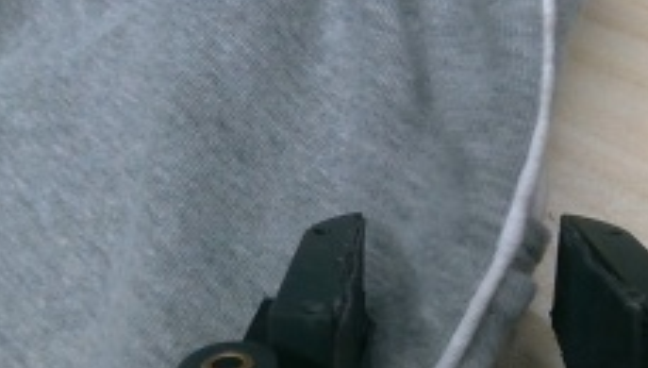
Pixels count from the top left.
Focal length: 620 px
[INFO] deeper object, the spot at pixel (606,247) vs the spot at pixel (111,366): The spot at pixel (111,366).
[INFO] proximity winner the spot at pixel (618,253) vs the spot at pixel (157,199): The spot at pixel (618,253).
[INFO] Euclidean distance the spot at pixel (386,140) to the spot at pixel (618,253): 49 millimetres.
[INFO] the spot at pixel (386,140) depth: 113 millimetres.
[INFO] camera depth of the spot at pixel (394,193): 106 millimetres.
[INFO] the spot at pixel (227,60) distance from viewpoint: 126 millimetres.
